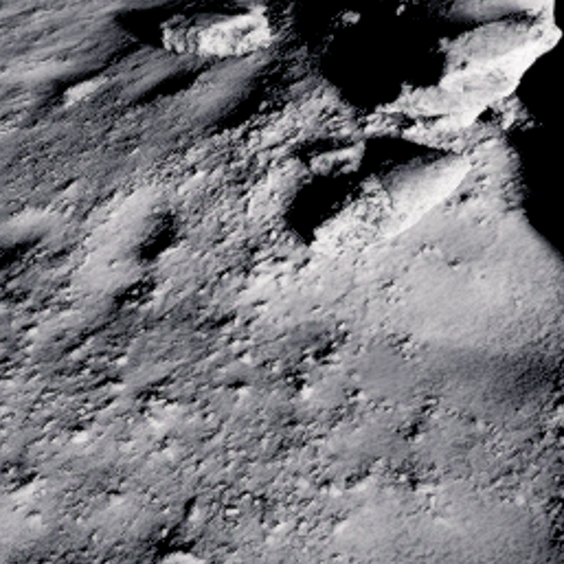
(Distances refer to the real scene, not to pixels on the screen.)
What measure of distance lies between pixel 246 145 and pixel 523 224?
201cm

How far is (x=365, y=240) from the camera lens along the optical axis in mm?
4488

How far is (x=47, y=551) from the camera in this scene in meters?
3.42

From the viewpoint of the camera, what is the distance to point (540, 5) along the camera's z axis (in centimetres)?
522

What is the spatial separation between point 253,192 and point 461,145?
1474mm

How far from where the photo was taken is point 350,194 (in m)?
4.66

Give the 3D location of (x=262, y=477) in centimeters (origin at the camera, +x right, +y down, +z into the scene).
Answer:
(-12, 92, 362)

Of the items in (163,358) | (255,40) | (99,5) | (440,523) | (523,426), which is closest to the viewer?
(440,523)

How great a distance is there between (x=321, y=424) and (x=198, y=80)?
360 centimetres

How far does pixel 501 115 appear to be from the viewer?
487 centimetres

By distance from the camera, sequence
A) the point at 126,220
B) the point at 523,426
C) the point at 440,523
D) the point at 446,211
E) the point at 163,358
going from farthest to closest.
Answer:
1. the point at 126,220
2. the point at 446,211
3. the point at 163,358
4. the point at 523,426
5. the point at 440,523

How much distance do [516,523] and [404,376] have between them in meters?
0.90

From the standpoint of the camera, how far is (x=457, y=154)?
4.63m

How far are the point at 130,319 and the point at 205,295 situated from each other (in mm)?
503

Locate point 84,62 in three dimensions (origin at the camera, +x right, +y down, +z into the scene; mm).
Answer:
(-2138, -2376, 7151)

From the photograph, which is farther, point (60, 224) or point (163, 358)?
point (60, 224)

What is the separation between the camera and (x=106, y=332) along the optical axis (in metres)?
4.46

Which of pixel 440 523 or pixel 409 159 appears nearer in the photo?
pixel 440 523

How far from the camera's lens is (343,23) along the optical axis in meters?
6.11

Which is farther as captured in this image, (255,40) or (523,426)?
(255,40)

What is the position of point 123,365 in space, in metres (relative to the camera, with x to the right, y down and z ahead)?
(-0.95, 0.47, 4.24)

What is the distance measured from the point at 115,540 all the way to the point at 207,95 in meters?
3.76

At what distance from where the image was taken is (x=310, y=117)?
5.33m
